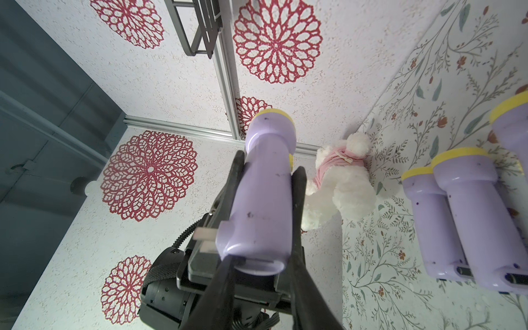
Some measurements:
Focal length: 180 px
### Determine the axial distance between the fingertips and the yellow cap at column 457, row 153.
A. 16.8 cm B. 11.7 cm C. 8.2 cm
B

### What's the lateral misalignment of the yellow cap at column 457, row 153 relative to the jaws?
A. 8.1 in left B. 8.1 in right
B

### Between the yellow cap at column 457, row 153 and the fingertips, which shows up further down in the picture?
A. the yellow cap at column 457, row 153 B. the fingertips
B

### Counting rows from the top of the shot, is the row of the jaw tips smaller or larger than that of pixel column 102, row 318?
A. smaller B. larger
A

